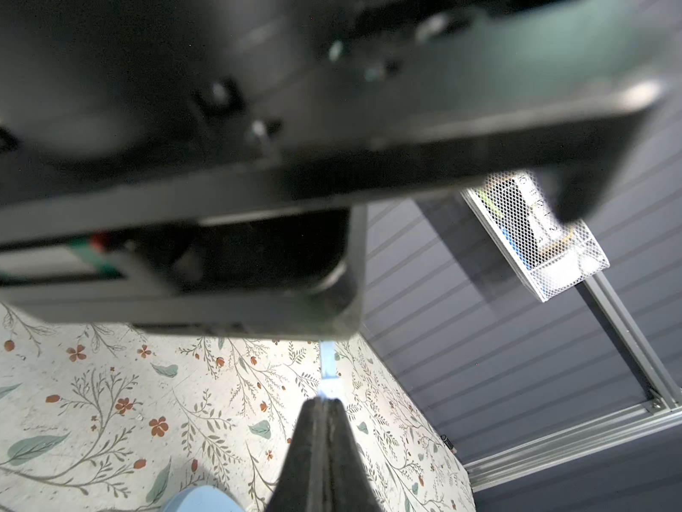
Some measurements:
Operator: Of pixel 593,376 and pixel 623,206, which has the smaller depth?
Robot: pixel 623,206
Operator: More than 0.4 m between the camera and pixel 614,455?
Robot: Yes.
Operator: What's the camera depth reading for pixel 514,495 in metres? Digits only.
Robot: 0.679
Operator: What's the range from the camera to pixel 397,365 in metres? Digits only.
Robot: 0.715
